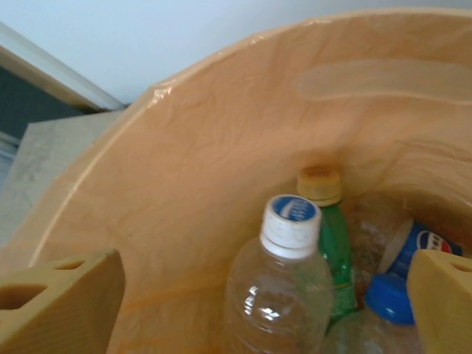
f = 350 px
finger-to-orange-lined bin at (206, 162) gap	11.9 cm
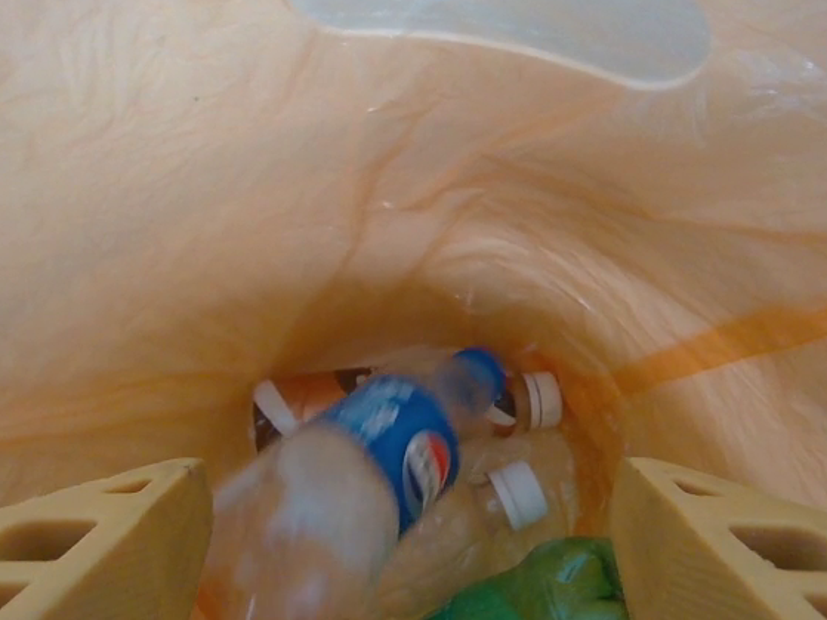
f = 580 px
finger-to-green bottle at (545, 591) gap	17.7 cm
